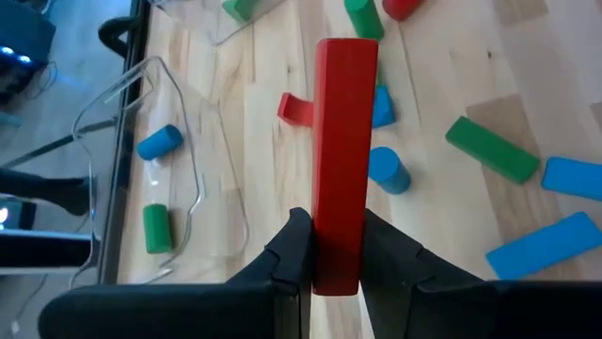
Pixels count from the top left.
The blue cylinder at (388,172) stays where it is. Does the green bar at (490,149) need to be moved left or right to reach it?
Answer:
Left
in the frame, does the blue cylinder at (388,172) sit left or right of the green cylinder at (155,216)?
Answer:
Right
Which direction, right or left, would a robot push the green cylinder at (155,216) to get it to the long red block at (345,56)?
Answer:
Right
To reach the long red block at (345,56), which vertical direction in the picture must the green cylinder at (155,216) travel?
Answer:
Up
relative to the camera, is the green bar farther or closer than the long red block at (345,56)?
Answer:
Farther
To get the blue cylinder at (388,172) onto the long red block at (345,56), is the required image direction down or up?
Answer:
Up
